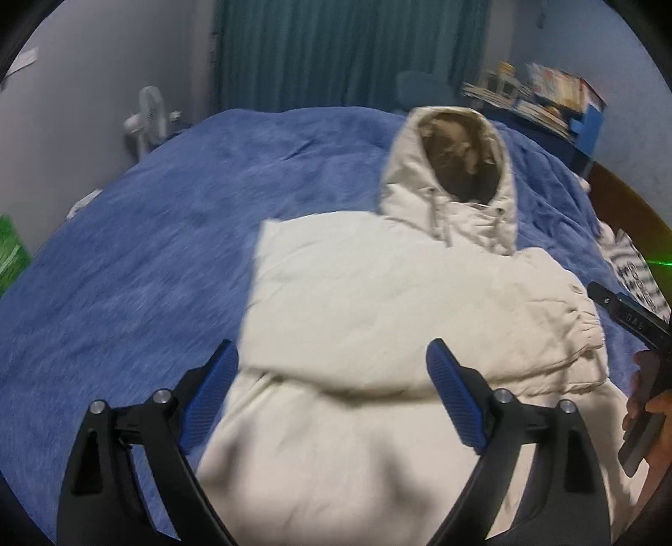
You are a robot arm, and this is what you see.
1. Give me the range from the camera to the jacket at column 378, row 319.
21.6 centimetres
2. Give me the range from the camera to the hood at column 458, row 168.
44.7 centimetres
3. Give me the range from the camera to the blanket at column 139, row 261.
27.3 centimetres
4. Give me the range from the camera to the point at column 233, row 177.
40.5 centimetres
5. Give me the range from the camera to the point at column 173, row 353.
19.8 centimetres
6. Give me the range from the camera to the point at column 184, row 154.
52.2 centimetres
